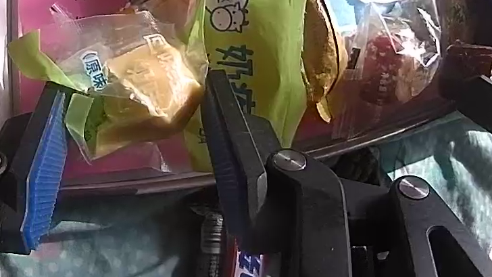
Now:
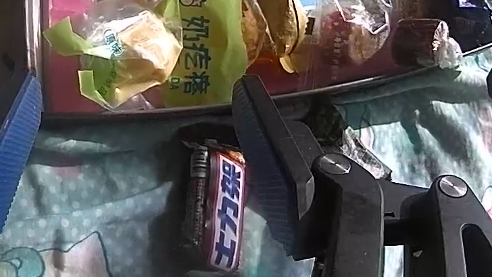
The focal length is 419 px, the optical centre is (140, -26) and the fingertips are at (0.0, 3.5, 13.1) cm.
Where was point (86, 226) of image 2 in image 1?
out of view
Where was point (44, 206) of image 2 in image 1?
out of view
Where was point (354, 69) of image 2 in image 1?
[398, 107]
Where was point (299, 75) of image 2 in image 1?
[335, 119]
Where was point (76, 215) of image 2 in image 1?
out of view
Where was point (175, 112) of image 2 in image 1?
[190, 178]
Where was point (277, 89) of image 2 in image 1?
[310, 138]
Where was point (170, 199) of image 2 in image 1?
out of view
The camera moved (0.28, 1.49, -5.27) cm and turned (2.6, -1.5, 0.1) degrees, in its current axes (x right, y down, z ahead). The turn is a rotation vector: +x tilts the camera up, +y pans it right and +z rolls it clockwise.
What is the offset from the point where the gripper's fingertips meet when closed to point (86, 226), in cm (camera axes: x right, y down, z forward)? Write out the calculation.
In image 1: out of view, so can't triangulate
Depth ≈ 15.3 cm
Right of the camera ≈ -2.3 cm
Down from the camera ≈ 10.6 cm
Offset = (right, down, depth) − fingertips = (-2.3, 10.6, 15.3) − (0.0, 3.5, 13.1) = (-2.3, 7.1, 2.2) cm
Between the fingers? no
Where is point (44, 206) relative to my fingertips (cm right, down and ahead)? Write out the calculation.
In image 1: out of view, so can't triangulate
Depth ≈ 16.1 cm
Right of the camera ≈ -4.2 cm
Down from the camera ≈ 10.2 cm
Offset = (right, down, depth) − fingertips = (-4.2, 10.2, 16.1) − (0.0, 3.5, 13.1) = (-4.2, 6.7, 3.0) cm
Between the fingers? no
